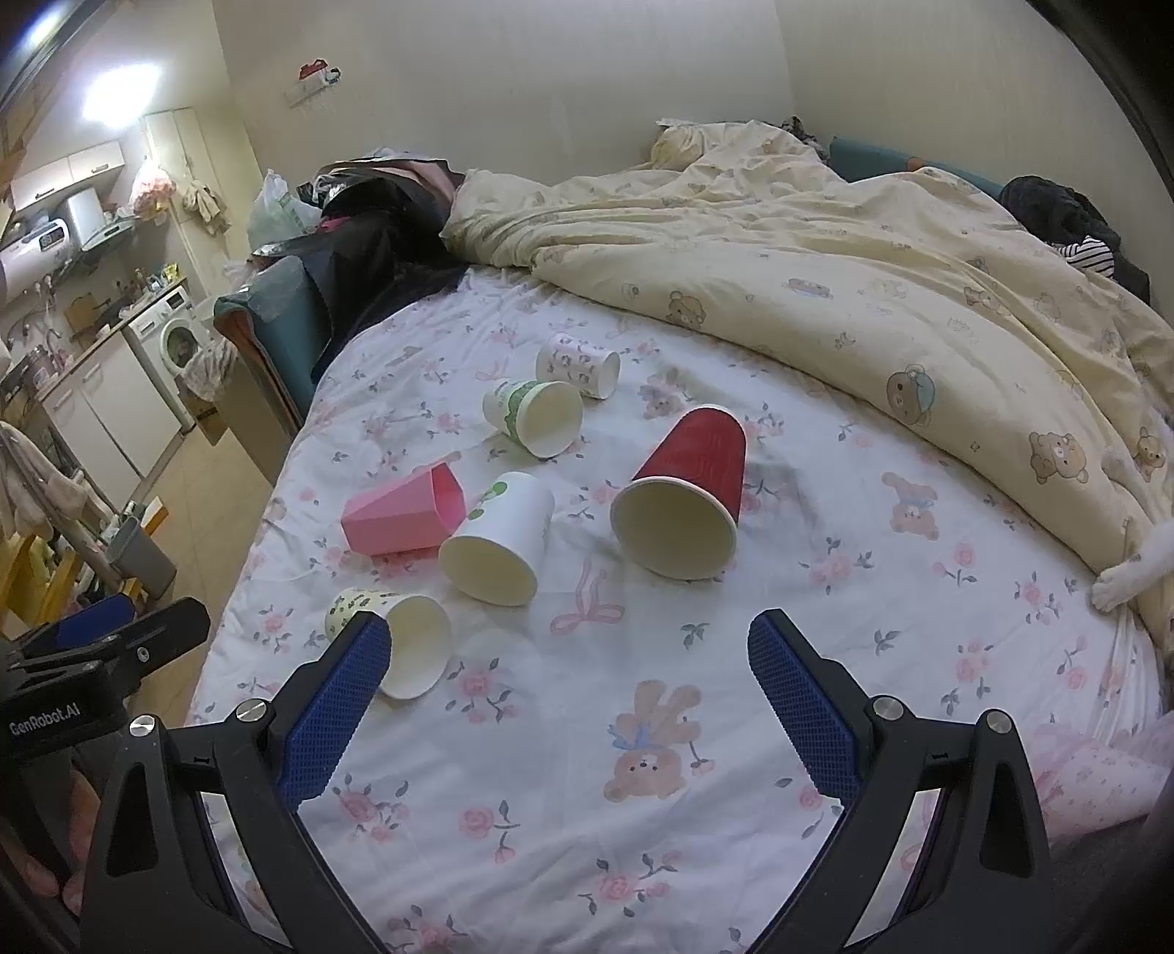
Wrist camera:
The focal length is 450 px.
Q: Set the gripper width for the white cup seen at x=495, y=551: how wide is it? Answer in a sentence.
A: I'd estimate 60 millimeters.
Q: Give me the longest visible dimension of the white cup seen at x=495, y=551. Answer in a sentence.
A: It comes to about 96 millimeters.
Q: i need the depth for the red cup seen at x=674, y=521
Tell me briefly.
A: About 278 millimeters.
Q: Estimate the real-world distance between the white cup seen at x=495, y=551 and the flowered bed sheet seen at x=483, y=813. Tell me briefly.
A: Approximately 164 millimeters.
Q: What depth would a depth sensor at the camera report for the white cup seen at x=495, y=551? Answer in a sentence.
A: I'd estimate 280 millimeters.
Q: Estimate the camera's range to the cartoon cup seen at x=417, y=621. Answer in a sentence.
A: I'd say 273 millimeters.
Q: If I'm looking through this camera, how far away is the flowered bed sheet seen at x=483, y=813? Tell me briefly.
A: 206 millimeters.
